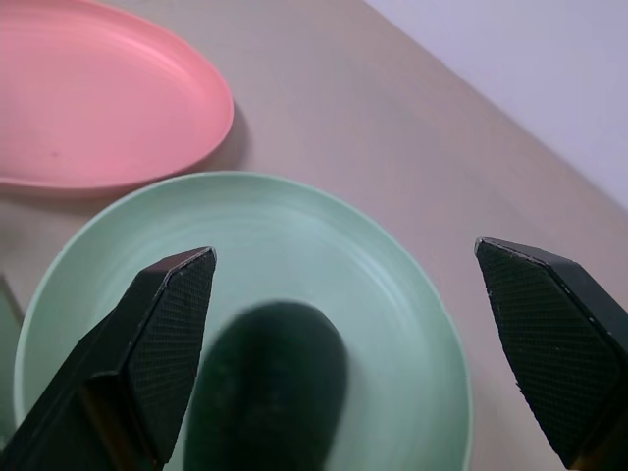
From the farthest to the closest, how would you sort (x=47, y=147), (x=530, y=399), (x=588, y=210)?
(x=588, y=210)
(x=47, y=147)
(x=530, y=399)

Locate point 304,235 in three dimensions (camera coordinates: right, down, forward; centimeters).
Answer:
(-0.2, 0.0, 23.5)

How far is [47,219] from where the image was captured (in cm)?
18.4

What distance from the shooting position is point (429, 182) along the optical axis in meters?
0.342

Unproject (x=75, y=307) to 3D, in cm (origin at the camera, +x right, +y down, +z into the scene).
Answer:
(-9.4, 2.9, 15.5)

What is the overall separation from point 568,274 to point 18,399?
6.12 inches

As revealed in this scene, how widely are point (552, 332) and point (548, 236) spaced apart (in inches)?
13.38

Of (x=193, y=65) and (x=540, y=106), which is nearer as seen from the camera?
(x=193, y=65)

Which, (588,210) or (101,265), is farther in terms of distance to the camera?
(588,210)

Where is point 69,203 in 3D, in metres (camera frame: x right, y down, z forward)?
(-0.120, -0.016, 0.192)

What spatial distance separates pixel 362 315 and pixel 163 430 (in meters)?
0.155

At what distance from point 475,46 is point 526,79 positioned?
0.084 m

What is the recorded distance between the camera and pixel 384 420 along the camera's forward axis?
17.8 centimetres

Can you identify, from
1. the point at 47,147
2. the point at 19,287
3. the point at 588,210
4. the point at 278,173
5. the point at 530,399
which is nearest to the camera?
the point at 530,399

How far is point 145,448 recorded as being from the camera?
0.211ft

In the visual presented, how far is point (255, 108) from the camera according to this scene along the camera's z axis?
315mm

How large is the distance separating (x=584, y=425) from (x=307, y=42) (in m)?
0.455

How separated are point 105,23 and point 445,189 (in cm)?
30.2

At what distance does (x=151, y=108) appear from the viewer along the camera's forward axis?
0.265 meters

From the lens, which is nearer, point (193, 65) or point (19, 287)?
point (19, 287)

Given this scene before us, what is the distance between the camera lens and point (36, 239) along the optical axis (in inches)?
6.94

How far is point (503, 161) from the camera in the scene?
43.4 cm

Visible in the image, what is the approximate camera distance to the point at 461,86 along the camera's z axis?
540 millimetres
